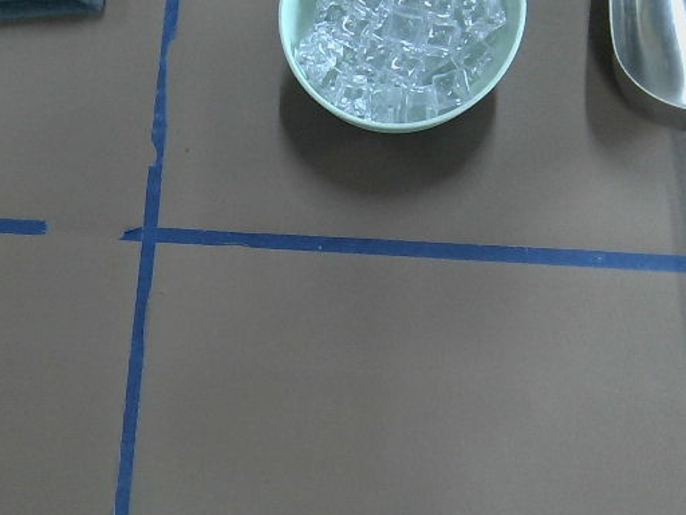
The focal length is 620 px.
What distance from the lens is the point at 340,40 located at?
368 millimetres

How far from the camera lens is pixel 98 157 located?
41.1cm

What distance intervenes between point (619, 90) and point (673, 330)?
14.9 cm

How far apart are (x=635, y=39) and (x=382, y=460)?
288mm

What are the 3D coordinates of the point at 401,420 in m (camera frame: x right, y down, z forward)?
(0.036, 0.100, 0.380)

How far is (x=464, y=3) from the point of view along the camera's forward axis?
368 mm

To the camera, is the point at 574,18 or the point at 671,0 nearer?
the point at 671,0

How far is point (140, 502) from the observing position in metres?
0.385

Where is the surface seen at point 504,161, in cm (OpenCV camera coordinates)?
(10.0, -5.9, 39.2)

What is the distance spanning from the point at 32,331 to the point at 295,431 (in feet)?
0.613

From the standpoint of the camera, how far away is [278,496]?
38.0 centimetres

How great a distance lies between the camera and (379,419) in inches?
14.98

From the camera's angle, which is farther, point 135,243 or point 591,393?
point 135,243

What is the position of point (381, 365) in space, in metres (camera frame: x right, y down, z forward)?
(0.024, 0.067, 0.384)

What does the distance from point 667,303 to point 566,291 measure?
5.9 cm

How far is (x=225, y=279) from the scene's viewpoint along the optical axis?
39.6 centimetres

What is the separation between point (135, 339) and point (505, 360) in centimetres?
23.4

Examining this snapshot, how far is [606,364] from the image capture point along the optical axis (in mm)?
375

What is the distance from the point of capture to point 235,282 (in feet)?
1.298

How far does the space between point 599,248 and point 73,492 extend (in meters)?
0.365
